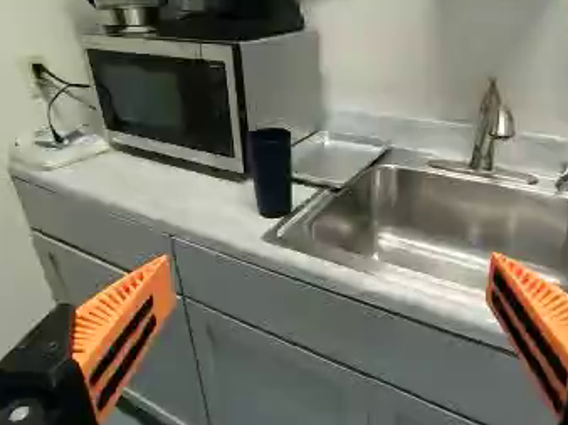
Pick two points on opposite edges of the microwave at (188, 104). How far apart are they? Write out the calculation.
True size ≈ 56.5 cm
Endpoints: (100, 107), (321, 100)
Size in pixels = √((321 - 100)² + (107 - 100)²) = 221 px
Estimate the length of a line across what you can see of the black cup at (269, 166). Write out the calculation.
True size ≈ 16.9 cm
Endpoints: (268, 128), (272, 217)
Size in pixels = √((272 - 268)² + (217 - 128)²) = 89 px
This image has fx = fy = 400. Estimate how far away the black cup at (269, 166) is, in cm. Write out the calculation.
Depth = focal length · true size / size in pixels = 400 · 16.9 / 89 = 76.0 cm
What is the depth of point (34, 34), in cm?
97.3
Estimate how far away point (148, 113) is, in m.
0.941
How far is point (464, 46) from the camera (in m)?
0.947
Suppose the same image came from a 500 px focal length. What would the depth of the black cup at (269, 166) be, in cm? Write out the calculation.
Depth = focal length · true size / size in pixels = 500 · 16.9 / 89 = 94.9 cm
